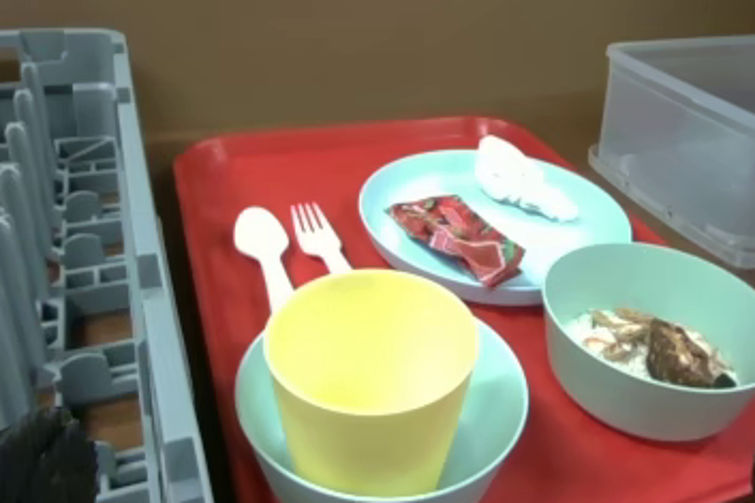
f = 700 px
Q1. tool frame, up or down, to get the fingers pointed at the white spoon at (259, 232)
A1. down

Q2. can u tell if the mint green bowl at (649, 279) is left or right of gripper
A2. right

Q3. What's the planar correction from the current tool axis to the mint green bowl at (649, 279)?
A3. right: 12.9 cm; down: 14.5 cm

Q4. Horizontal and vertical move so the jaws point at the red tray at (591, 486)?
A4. right: 7.4 cm; down: 17.5 cm

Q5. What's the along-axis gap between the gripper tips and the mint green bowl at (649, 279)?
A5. 26.7 cm

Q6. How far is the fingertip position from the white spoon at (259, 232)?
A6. 36.3 cm

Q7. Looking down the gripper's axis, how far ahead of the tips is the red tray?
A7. 14.6 cm

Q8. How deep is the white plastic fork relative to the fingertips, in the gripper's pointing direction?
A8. 32.1 cm

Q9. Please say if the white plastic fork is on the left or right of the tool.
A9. left

